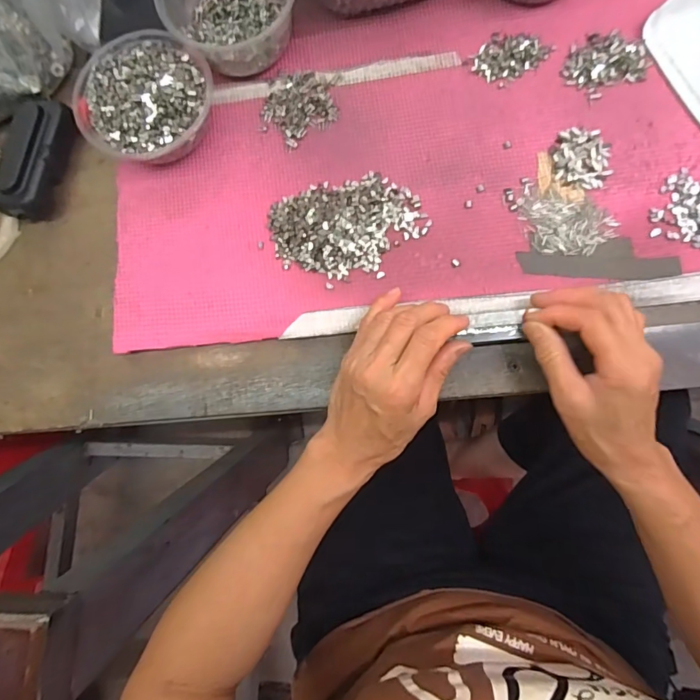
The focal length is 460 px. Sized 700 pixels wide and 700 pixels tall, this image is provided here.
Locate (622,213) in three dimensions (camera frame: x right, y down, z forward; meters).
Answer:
(0.221, -0.112, 0.365)

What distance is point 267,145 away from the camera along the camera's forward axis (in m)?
0.394

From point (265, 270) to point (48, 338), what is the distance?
0.203 metres

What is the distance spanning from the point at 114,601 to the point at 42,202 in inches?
17.11

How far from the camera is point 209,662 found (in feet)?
1.084

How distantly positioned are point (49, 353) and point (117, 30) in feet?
1.106

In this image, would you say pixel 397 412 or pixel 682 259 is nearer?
pixel 397 412

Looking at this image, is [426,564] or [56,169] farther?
[426,564]

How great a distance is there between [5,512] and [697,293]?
2.963ft

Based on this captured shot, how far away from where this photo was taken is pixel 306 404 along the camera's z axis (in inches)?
14.99

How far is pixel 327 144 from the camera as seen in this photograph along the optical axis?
1.283ft

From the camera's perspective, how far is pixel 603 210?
0.366 meters

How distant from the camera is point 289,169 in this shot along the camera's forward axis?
39.1cm

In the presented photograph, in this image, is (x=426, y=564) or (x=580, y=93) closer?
(x=580, y=93)

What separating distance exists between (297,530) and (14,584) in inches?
39.07

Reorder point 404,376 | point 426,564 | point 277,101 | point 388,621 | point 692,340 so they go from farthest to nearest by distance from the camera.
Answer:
point 426,564, point 388,621, point 277,101, point 692,340, point 404,376

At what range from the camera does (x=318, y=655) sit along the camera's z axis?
1.464 feet

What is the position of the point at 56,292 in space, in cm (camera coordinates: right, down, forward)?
(-26.5, -5.3, 40.9)

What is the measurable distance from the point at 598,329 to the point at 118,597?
56.9cm

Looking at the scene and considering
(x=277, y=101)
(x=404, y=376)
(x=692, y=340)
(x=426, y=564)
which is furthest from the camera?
(x=426, y=564)

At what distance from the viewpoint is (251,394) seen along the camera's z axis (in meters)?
0.384

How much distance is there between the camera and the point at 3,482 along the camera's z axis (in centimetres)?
70.9

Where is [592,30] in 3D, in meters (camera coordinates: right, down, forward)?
(0.212, -0.280, 0.381)
